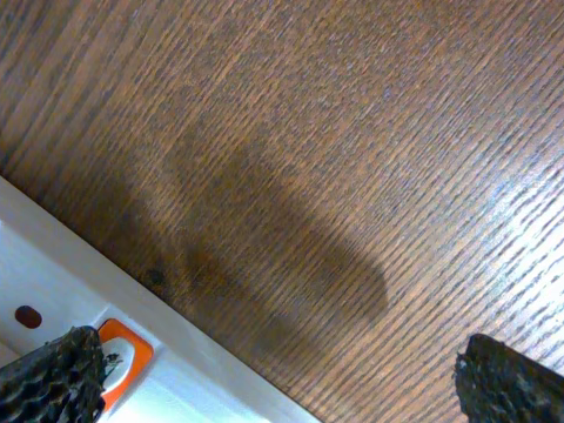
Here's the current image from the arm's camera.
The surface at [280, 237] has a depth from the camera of 5 in.
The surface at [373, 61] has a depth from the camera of 4 in.
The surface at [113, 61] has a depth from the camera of 4 in.
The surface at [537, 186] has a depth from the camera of 4 in.
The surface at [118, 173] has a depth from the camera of 5 in.
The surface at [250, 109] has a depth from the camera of 4 in.
